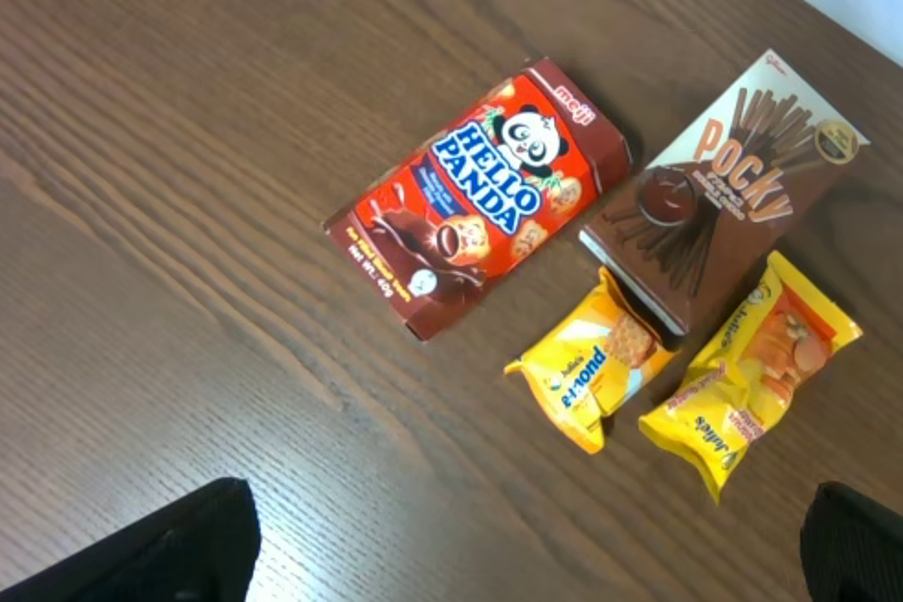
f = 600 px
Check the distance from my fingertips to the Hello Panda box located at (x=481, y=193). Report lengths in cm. ~21.0 cm
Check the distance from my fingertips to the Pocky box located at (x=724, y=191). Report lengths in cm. ~25.4 cm
